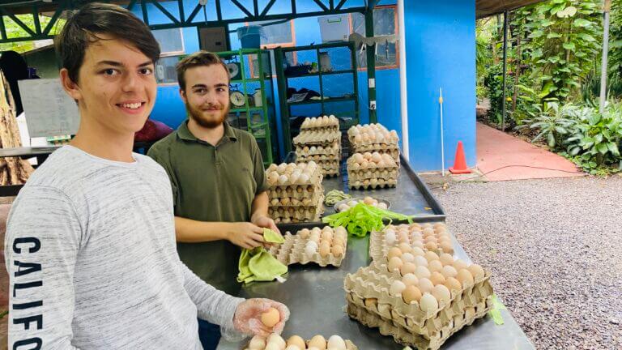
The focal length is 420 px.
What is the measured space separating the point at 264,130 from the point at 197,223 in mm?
7411

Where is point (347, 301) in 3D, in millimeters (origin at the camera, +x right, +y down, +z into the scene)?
(187, 643, 2133)

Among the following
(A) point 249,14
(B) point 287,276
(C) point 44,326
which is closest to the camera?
(C) point 44,326

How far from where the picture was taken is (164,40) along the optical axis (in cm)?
1052

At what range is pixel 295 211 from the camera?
3646 millimetres

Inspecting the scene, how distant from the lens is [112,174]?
125 cm

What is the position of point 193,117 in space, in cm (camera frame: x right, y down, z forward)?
(-71, -35, 254)

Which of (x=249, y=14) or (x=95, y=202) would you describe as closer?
(x=95, y=202)

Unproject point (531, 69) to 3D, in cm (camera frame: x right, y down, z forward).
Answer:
(793, -380, 1511)

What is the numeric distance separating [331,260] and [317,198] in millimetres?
1134

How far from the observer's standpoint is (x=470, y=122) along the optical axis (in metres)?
10.2

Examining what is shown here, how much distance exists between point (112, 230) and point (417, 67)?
31.6 ft

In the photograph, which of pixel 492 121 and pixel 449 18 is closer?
pixel 449 18

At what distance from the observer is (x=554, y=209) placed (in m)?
7.32

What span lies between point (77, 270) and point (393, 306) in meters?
1.28

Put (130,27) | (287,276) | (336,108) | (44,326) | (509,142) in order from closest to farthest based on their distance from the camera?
1. (44,326)
2. (130,27)
3. (287,276)
4. (336,108)
5. (509,142)

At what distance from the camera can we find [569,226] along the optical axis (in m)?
6.55

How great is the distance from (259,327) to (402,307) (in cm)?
63

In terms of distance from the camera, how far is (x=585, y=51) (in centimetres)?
1273

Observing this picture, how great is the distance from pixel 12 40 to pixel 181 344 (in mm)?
10645

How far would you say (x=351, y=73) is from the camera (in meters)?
10.2

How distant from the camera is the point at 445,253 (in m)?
2.34

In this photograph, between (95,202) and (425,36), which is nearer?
(95,202)
